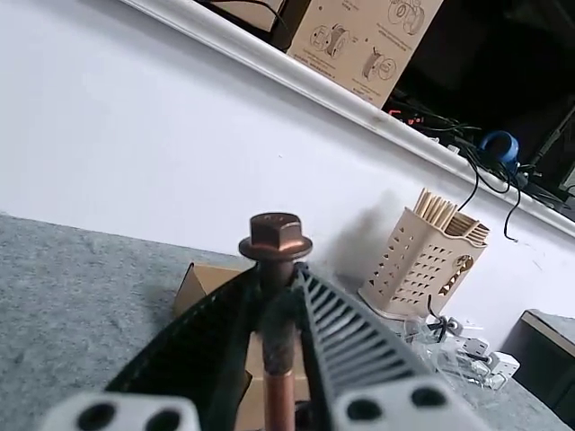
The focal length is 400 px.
Q: In this image, which is closer: the copper bolt near (274, 268) or the slotted beige holder near (423, 260)?
A: The copper bolt
Q: Work out how far point (119, 70) is from the camera's viewpoint. (Unit: centimeters)
A: Around 39.8 cm
Q: Can you tell how far point (126, 199) is from the camera in centimeters?
A: Around 45.8 cm
Q: What distance separates point (559, 44) from the camera in centimeters?
A: Around 85.5 cm
Q: Which one is more distant from the lens: point (535, 376) or point (308, 175)?
A: Point (535, 376)
Q: Work out how far point (380, 86) is from the camera's viewpoint. (Unit: centimeters)
A: Around 54.9 cm
Q: Estimate the distance from the camera to point (346, 225). (Unit: centimeters)
A: Around 64.5 cm
